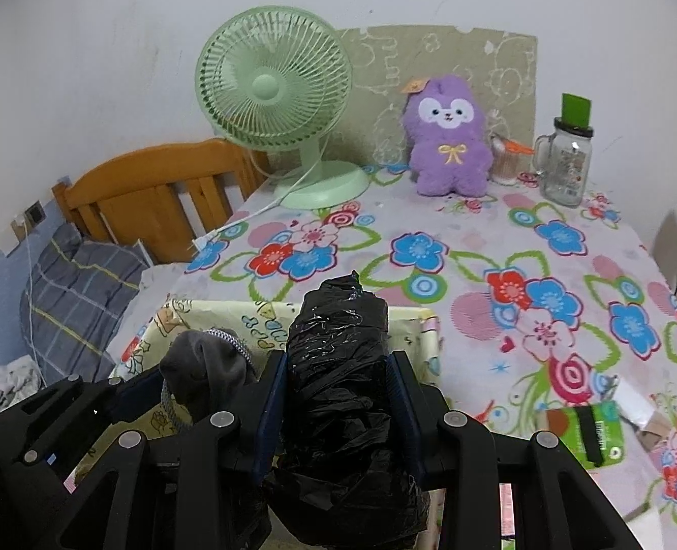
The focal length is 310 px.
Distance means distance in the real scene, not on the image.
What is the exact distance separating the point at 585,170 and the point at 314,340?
1.712 ft

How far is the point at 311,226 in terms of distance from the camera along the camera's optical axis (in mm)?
457

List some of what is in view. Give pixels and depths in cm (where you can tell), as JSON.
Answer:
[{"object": "green packet", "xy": [594, 431]}, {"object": "green desk fan", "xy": [274, 95], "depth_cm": 34.3}, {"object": "purple plush toy", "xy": [447, 135], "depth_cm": 43.2}, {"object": "flowered tablecloth", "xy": [517, 263], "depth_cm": 33.4}, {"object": "green lid", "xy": [576, 111], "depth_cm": 32.4}]

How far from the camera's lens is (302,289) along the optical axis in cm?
35.4

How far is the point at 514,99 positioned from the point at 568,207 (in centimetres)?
22.6

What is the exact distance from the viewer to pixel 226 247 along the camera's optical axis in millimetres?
450

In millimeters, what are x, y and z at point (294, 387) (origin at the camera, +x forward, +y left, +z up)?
(106, 16, -40)

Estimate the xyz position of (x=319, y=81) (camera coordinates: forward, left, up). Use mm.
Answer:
(344, 23, 247)

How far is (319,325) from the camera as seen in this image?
12.1 cm

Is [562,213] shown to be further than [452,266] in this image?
Yes

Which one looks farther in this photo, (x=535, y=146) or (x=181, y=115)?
(x=181, y=115)

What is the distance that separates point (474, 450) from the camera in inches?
2.44

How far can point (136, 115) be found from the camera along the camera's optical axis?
24.16 inches

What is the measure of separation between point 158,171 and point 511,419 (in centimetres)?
86.3

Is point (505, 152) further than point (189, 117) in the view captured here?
No

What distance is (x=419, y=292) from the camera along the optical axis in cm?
32.4

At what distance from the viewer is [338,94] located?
1.201 ft

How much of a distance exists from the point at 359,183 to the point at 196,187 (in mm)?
436
